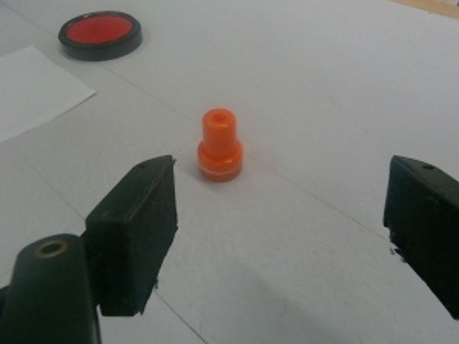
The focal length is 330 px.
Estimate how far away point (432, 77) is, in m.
0.275
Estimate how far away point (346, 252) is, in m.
0.165
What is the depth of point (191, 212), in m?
0.179
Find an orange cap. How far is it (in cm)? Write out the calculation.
Location: (221, 148)
Edge pixels: (220, 108), (220, 180)
Size in the image = 180 - 108 = 72 px
Actual size ~ 4.0 cm
Depth = focal length * actual size / size in the image = 330 * 4.0 / 72 = 18.3 cm
